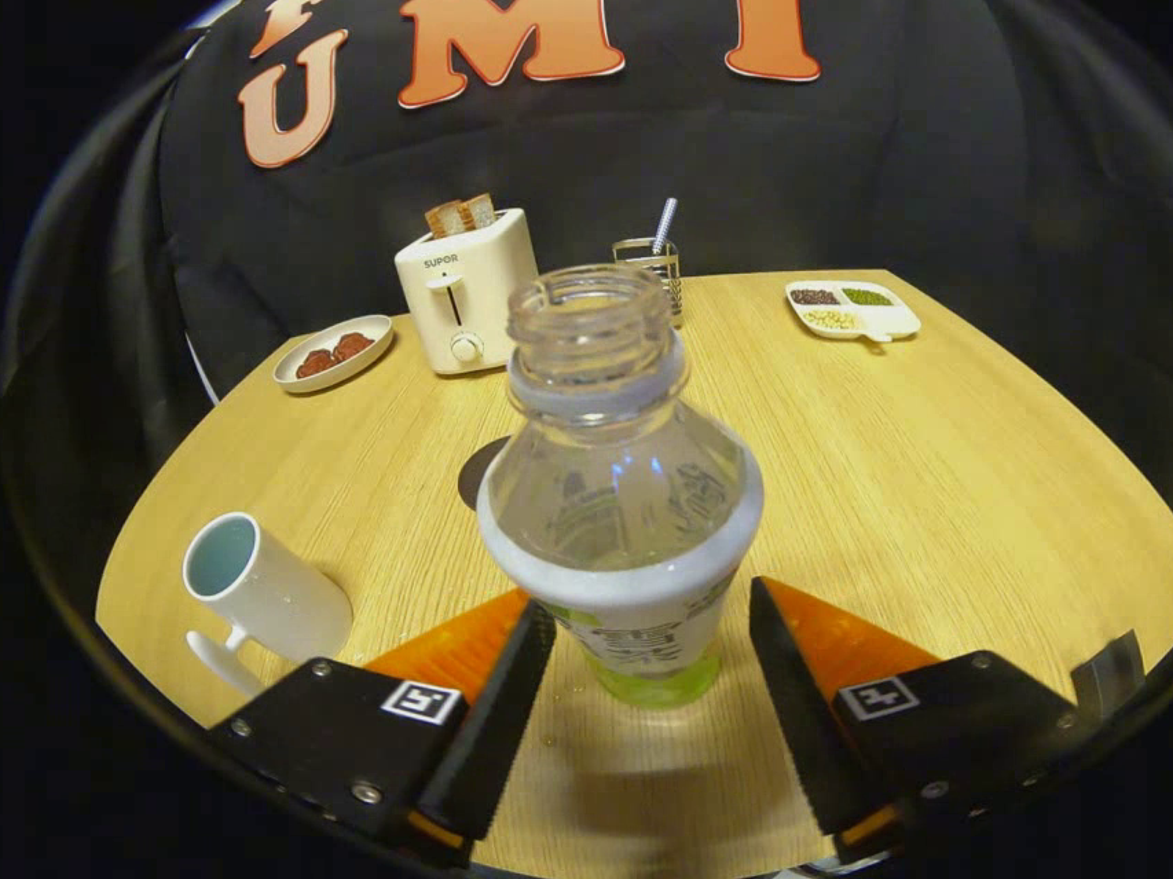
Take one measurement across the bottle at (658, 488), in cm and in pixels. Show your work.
Real size ~ 6.4 cm
Endpoints: (494, 459), (762, 507)
Size in the image = sqrt((762 - 494)**2 + (507 - 459)**2) = 272 px
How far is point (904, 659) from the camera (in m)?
0.082
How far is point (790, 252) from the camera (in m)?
0.665
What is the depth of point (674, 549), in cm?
8.9
